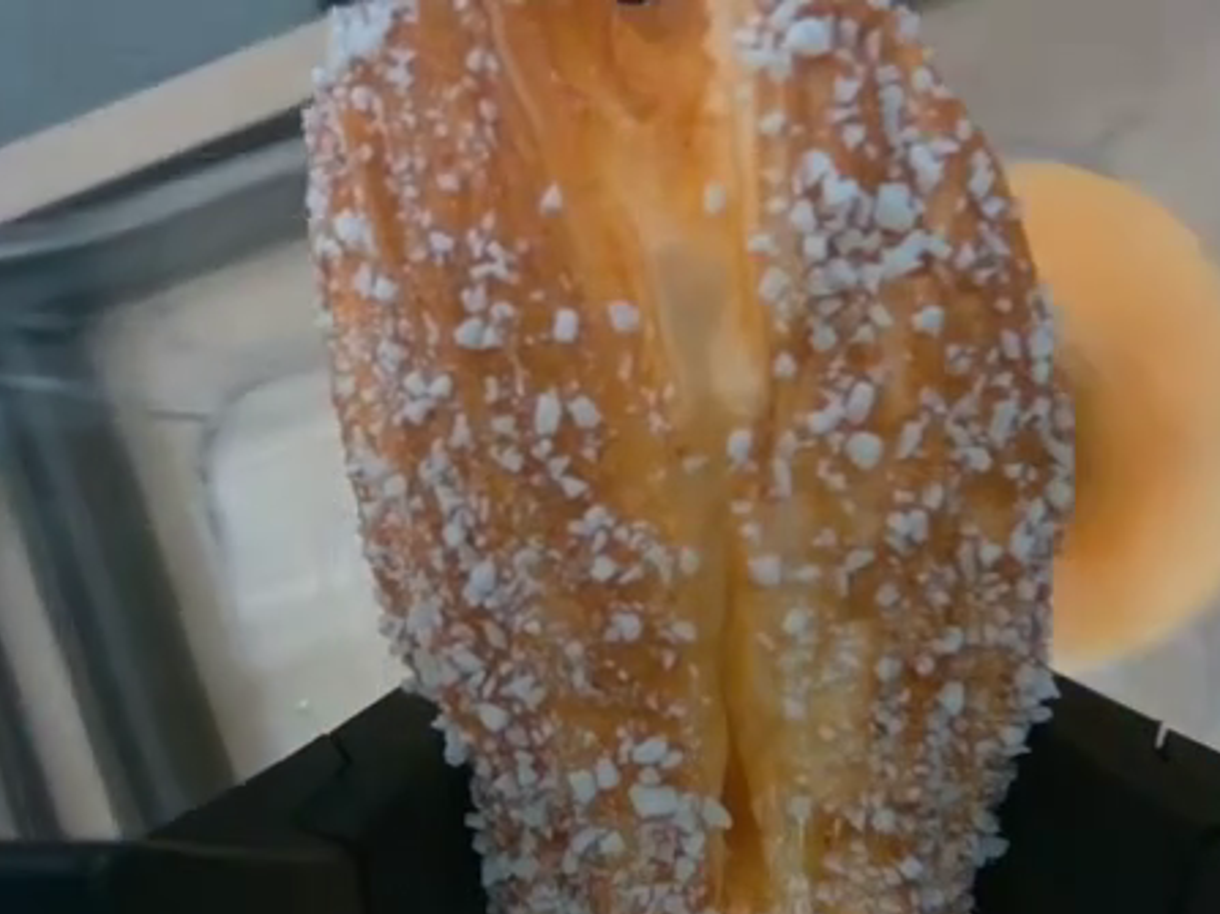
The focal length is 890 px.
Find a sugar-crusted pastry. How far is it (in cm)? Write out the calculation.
Location: (694, 492)
Opposite edges: (356, 491), (1068, 491)
Size in pixels = 1068 - 356 = 712 px
Real size ≈ 5.5 cm
Depth = focal length * real size / size in pixels = 890 * 5.5 / 712 = 6.9 cm
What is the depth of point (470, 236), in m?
0.063
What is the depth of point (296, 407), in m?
0.222
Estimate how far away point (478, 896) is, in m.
0.081
